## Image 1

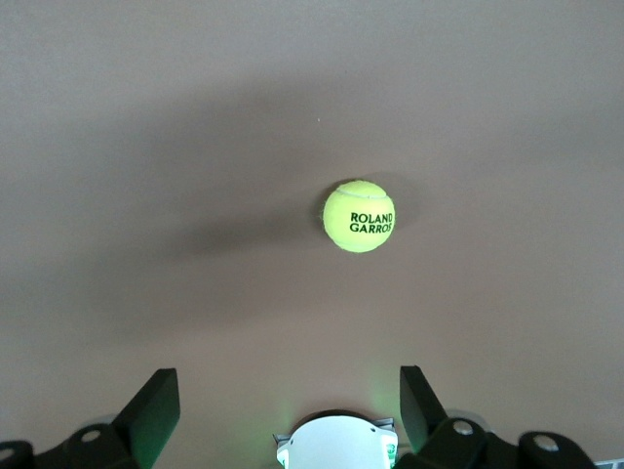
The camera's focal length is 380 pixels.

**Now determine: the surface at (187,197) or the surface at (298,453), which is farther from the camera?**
It would be the surface at (298,453).

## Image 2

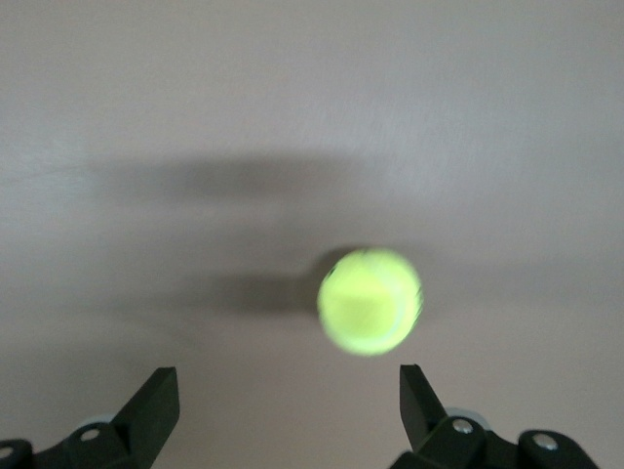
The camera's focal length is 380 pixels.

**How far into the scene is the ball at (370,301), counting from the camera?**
I'd say 23 cm.

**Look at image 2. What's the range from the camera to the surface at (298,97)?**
Looks like 27 cm.

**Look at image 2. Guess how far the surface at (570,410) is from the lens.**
Around 30 cm.

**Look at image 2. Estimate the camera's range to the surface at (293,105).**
Its depth is about 27 cm.

